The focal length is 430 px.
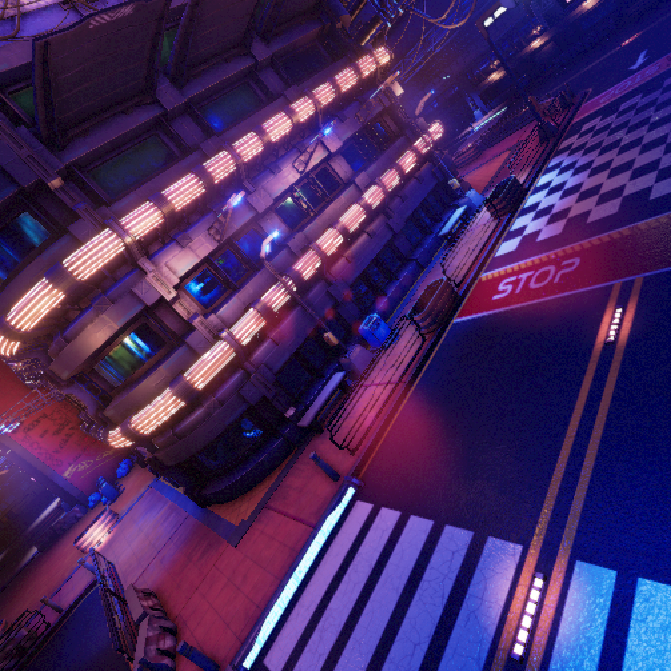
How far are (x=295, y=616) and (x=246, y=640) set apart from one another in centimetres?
132

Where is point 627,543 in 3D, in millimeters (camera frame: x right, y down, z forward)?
(4168, 2940, 6111)

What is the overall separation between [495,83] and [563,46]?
23.9 feet

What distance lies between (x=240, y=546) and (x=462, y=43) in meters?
51.3

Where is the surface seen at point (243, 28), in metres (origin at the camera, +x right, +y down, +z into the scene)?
(-3.57, -12.00, 16.06)

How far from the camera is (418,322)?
1490 cm

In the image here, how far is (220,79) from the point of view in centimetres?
1636

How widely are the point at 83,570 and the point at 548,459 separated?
2367cm

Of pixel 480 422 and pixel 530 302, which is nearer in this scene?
pixel 480 422

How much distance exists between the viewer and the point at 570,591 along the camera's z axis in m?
6.22

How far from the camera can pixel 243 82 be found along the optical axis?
1750 cm

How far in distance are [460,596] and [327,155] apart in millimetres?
16995

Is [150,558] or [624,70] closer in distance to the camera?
[150,558]

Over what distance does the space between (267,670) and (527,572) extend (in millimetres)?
5892

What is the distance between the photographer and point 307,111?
17.4m

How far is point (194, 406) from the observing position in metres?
14.9

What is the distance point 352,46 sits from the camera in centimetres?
2009

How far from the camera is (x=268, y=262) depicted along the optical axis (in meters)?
16.4

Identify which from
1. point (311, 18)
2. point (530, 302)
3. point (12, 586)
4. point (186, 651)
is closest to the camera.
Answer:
point (186, 651)

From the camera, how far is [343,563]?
32.6 ft

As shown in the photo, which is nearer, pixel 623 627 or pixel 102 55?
pixel 623 627

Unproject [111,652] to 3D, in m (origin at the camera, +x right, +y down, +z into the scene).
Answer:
(-7.05, 9.97, 14.48)

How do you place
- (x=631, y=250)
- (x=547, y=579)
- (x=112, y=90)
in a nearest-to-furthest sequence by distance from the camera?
(x=547, y=579) < (x=631, y=250) < (x=112, y=90)
